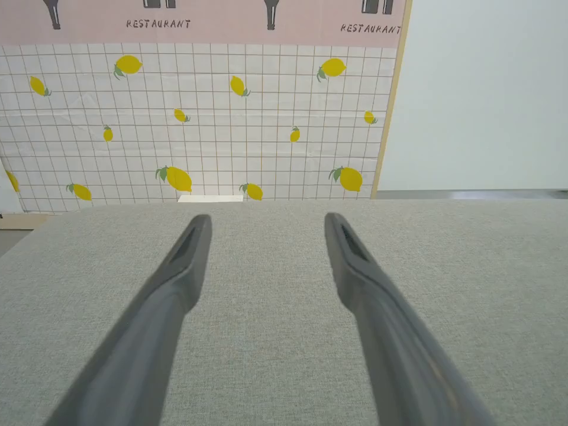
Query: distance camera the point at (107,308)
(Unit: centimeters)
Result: 26.2 cm.
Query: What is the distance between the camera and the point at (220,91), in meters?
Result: 0.834 m.
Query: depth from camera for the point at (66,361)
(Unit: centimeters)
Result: 21.5 cm.
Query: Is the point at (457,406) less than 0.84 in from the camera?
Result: No.
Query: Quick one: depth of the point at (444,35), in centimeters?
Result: 99.7 cm.
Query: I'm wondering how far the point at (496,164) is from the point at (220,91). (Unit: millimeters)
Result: 1166 mm.
